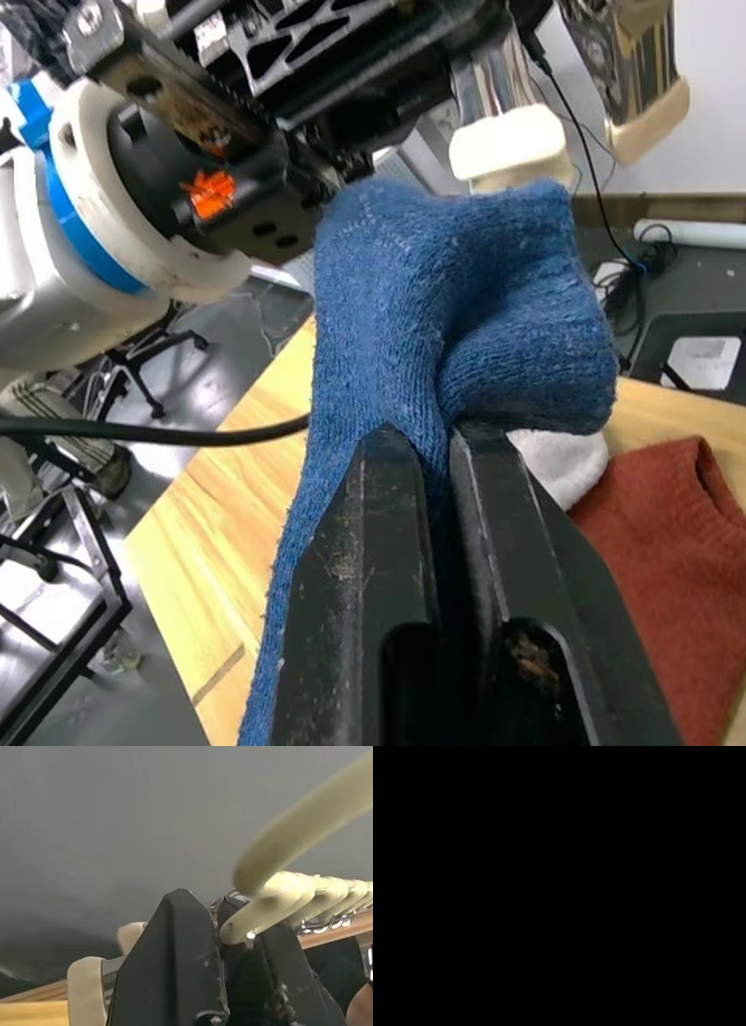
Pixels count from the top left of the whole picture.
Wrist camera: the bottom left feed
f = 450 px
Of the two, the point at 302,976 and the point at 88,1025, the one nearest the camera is the point at 302,976.
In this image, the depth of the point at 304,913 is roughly 8.3 cm.
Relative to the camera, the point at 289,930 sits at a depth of 7.9 cm.
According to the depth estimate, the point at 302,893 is 7.5 cm from the camera.
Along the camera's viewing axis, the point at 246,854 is 6.7 cm out.
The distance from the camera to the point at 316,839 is 6.4 cm.
